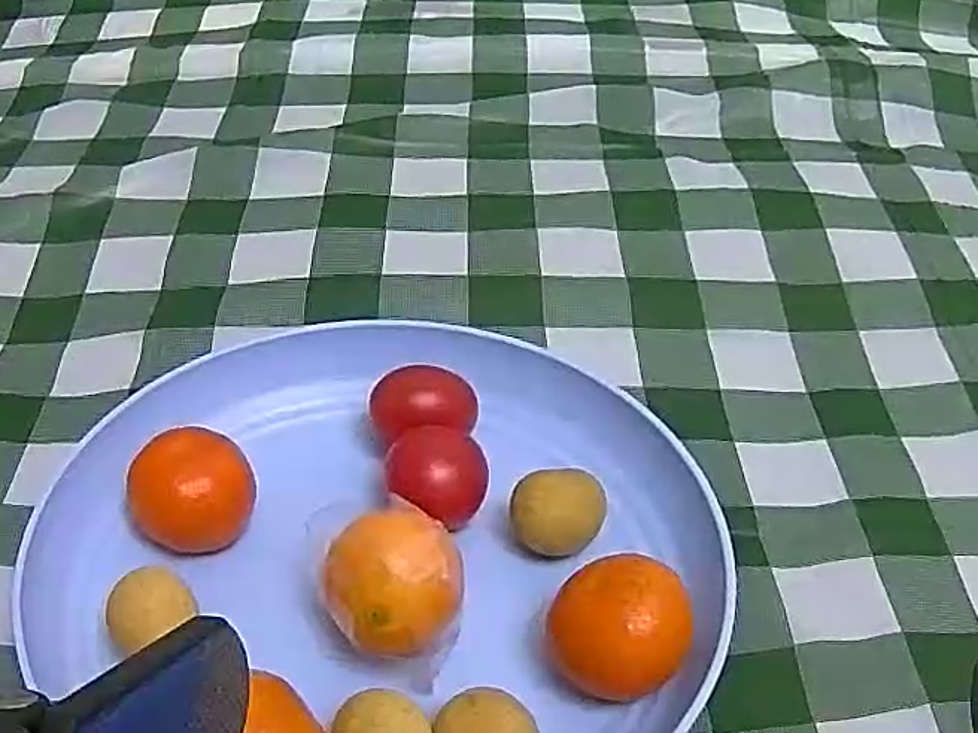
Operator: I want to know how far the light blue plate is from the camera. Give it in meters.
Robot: 0.362 metres
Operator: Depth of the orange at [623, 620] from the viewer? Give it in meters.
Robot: 0.277 metres
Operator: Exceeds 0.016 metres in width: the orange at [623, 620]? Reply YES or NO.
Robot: YES
